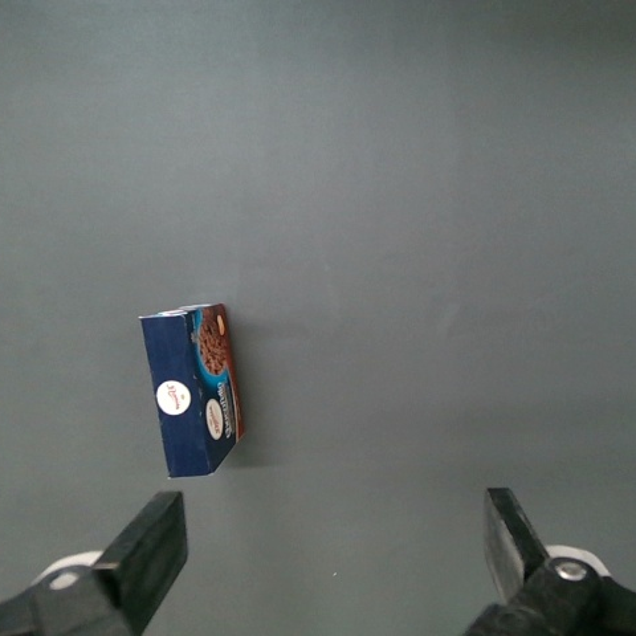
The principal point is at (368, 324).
Tell me the x, y and z of the round white logo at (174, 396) as seen from the camera, in millimetres, with x forward, y left, z up.
Answer: [473, 179, -66]
